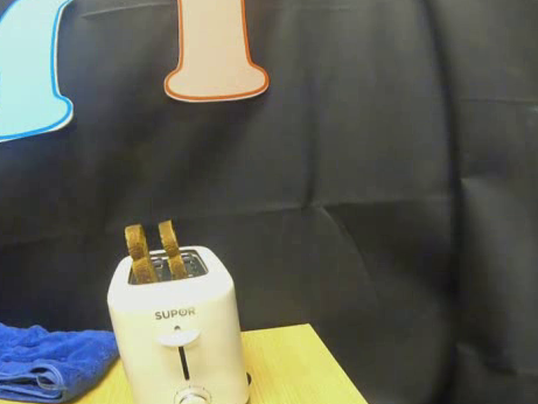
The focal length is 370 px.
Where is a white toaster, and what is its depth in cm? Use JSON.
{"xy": [175, 318], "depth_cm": 33.3}
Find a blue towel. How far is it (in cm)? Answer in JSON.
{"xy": [35, 364], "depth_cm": 41.0}
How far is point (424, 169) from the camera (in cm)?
49.3
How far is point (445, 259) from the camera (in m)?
0.493
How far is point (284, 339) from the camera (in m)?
0.574
